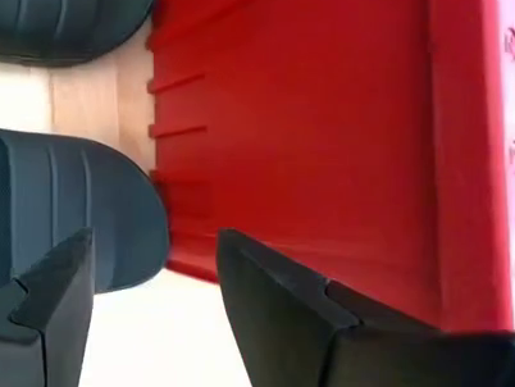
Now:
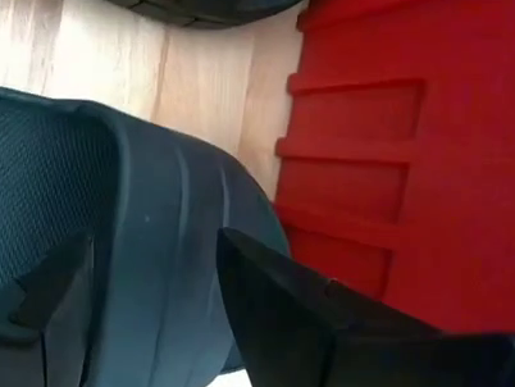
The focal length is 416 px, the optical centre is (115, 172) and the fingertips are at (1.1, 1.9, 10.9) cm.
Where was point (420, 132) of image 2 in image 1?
[210, 105]
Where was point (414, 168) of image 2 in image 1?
[210, 127]
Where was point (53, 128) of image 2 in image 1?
out of view
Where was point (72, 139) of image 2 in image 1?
out of view
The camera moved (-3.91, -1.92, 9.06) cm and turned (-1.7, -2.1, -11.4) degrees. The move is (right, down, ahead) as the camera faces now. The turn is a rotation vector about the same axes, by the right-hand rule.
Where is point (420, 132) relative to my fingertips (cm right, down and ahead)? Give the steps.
Same point in image 1: (210, 105)
Lens distortion: small
Without the rotation = (210, 105) rotated by (1.7, 2.1, 11.4) degrees = (239, 114)
Disparity in x = 239 − 420 = -181 px
Pixels from centre = 239 − 115 = 124 px
Depth = (focal length × move right − pixels from centre × move ahead) / disparity = (416 × (-3.91) − 124 × 9.06) / (-181) = (-1626.56 − 1123.44) / (-181) = -2750 / (-181) = 15.2 cm
Right of the camera ≈ 11.3 cm
Down from the camera ≈ -1.5 cm
Offset = (right, down, depth) − fingertips = (11.3, -1.5, 15.2) − (1.1, 1.9, 10.9) = (10.2, -3.4, 4.3) cm
Between the fingers? no
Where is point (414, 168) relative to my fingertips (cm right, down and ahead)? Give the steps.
Same point in image 1: (210, 127)
Lens distortion: small
Without the rotation = (210, 127) rotated by (1.7, 2.1, 11.4) degrees = (235, 136)
Disparity in x = 235 − 414 = -179 px
Pixels from centre = 235 − 115 = 120 px
Depth = (focal length × move right − pixels from centre × move ahead) / disparity = (416 × (-3.91) − 120 × 9.06) / (-179) = (-1626.56 − 1087.2) / (-179) = -2713.76 / (-179) = 15.2 cm
Right of the camera ≈ 11.1 cm
Down from the camera ≈ -0.2 cm
Offset = (right, down, depth) − fingertips = (11.1, -0.2, 15.2) − (1.1, 1.9, 10.9) = (10.0, -2.1, 4.3) cm
Between the fingers? no
